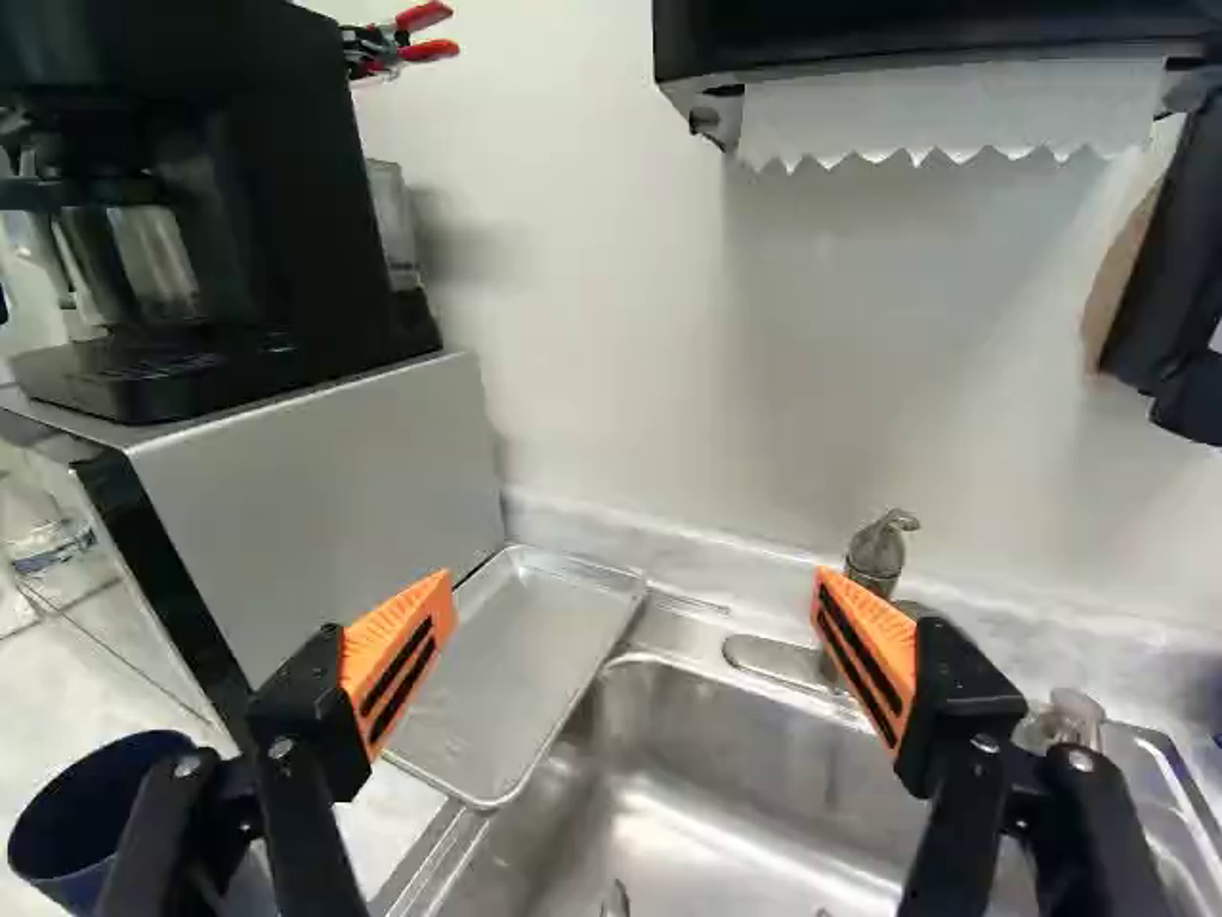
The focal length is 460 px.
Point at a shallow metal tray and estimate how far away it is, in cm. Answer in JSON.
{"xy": [545, 616], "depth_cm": 59.7}
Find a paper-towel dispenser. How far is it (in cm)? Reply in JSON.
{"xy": [715, 46], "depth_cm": 23.2}
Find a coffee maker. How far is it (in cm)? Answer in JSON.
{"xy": [184, 170], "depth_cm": 33.4}
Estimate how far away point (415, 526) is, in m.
0.520
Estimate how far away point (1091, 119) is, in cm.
20.8
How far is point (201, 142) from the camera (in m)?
0.318
